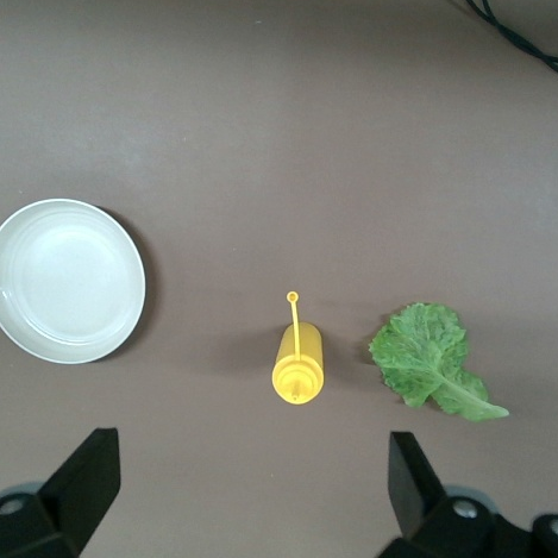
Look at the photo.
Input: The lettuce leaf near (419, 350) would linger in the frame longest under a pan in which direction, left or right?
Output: Right
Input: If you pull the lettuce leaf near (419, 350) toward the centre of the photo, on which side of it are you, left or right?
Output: Left
